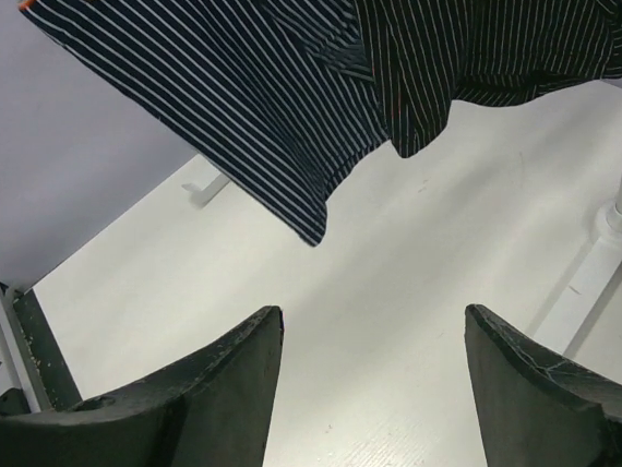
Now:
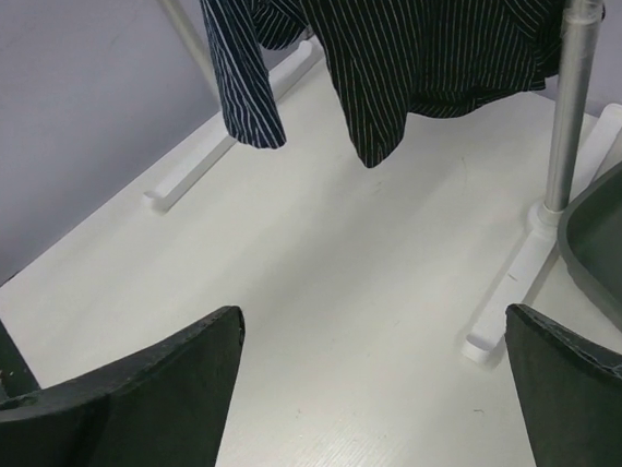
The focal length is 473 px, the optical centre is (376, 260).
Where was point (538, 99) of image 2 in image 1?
[614, 91]
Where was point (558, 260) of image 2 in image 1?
out of view
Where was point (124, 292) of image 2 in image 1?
[159, 288]
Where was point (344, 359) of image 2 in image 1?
[381, 372]
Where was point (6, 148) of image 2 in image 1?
[51, 139]
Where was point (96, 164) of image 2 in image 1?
[139, 155]
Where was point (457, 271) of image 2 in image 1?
[511, 280]
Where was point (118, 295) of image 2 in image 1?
[153, 290]
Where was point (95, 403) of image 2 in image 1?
on the gripper
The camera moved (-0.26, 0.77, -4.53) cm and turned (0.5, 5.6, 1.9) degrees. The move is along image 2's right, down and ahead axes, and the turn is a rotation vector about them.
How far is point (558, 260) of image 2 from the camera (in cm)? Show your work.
In image 1: out of view, so can't triangulate
Estimated depth ≈ 50.8 cm
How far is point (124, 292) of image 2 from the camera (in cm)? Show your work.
In image 1: (159, 288)
Lens distortion: small
With the camera's turn undone = (159, 288) rotated by (-0.5, -5.6, -1.9) degrees = (101, 302)
Disparity in x = 101 - 124 = -23 px
Pixels from centre = 101 - 376 = -275 px
Depth = (focal length × move right - pixels from centre × move ahead) / disparity = (473 × (-0.26) - (-275) × (-4.53)) / (-23) = (-122.98 - 1245.75) / (-23) = -1368.73 / (-23) = 59.5 cm
